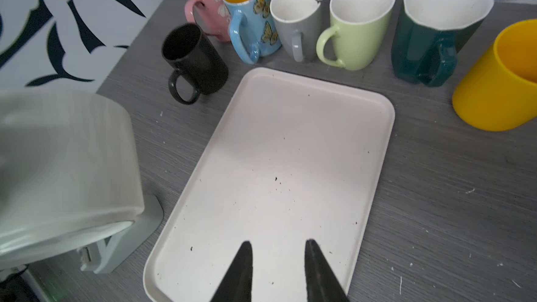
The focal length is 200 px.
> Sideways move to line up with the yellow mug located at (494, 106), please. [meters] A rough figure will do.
0.24 meters right
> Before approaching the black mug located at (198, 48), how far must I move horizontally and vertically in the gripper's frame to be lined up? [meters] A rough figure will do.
0.14 meters left, 0.05 meters up
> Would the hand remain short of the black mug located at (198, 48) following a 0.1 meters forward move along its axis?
Yep
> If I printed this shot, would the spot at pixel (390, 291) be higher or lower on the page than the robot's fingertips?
Lower
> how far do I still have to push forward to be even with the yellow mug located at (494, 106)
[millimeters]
158 millimeters
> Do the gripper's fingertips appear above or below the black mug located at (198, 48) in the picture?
Below
